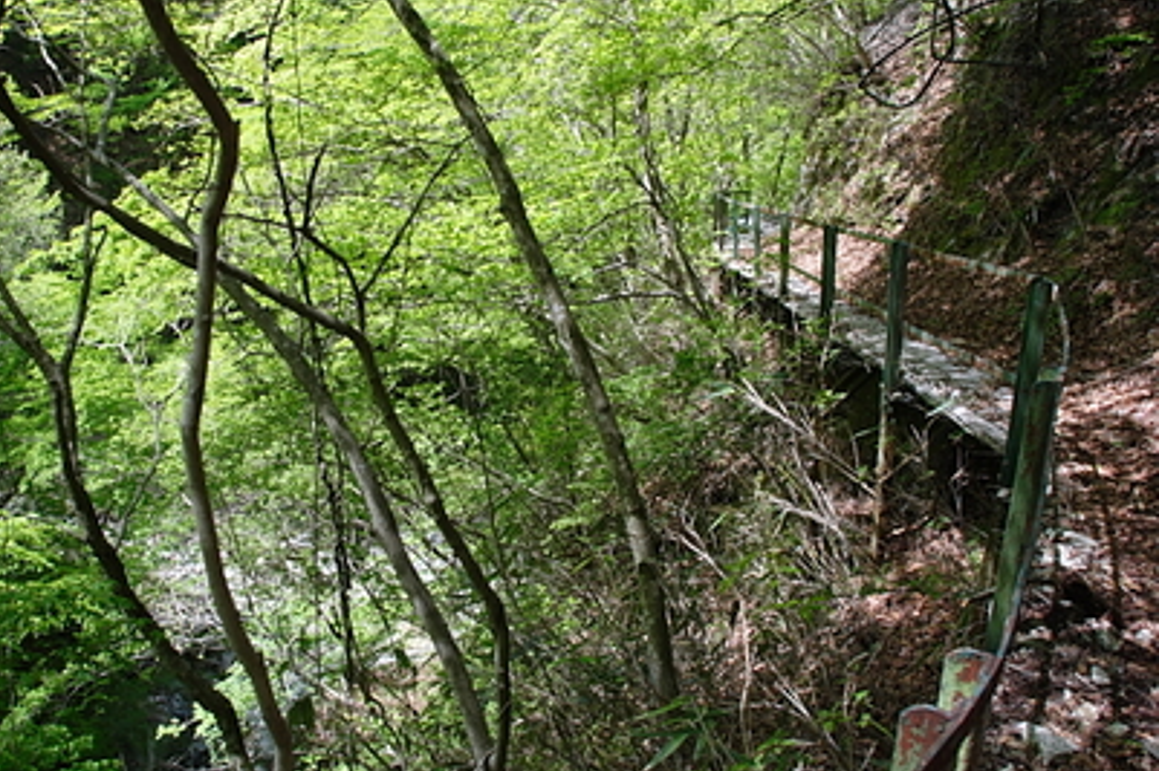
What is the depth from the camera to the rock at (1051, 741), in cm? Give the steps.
Opposite edges: (1018, 723), (1072, 753)
Actual span across the line of sight ~ 21.5 cm
Span in pixels = sqrt((1072 - 1018)**2 + (753 - 723)**2) = 62 px
Focal length ~ 840 px
Distance from the camera = focal length * actual span / span in pixels = 840 * 21.5 / 62 = 291.3 cm
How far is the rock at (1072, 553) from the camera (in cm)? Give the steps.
Opposite edges: (1040, 550), (1098, 550)
Actual span across the line of sight ~ 23.9 cm
Span in pixels = 1098 - 1040 = 58 px
Distance from the camera = focal length * actual span / span in pixels = 840 * 23.9 / 58 = 346.1 cm
